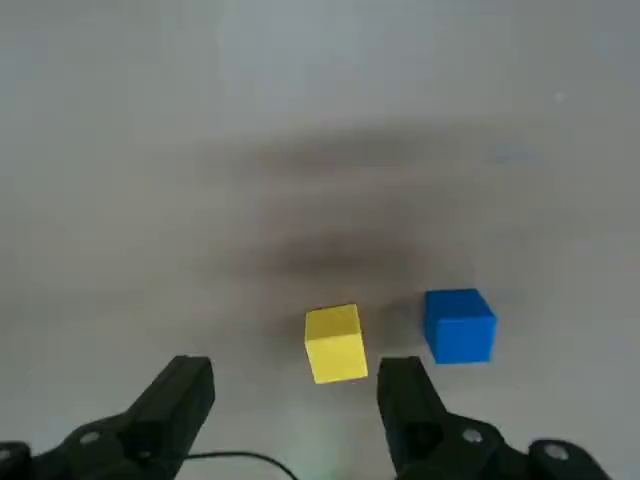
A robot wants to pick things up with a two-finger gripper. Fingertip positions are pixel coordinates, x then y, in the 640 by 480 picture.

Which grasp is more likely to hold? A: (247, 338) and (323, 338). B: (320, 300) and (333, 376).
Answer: B

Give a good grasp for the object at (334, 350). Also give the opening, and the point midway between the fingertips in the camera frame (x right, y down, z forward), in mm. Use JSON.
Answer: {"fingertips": [[299, 345], [373, 332]], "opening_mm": 71, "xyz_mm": [12, 89, 363]}

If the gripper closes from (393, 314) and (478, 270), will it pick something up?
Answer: No

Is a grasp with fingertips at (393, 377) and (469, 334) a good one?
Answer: No

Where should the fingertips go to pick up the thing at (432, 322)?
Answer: [[430, 355], [485, 286]]

